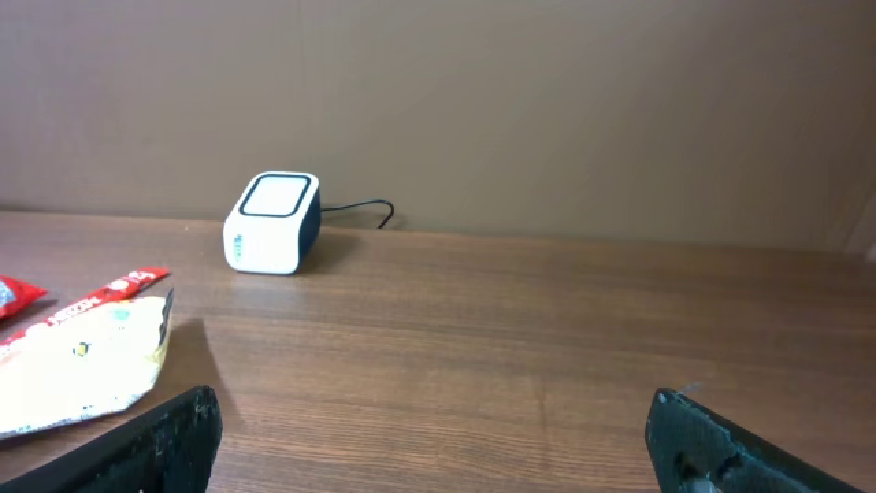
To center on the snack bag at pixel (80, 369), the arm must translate left.
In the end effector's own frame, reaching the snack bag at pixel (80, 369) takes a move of 9.9 inches left, 5.4 inches down and 6.8 inches forward.
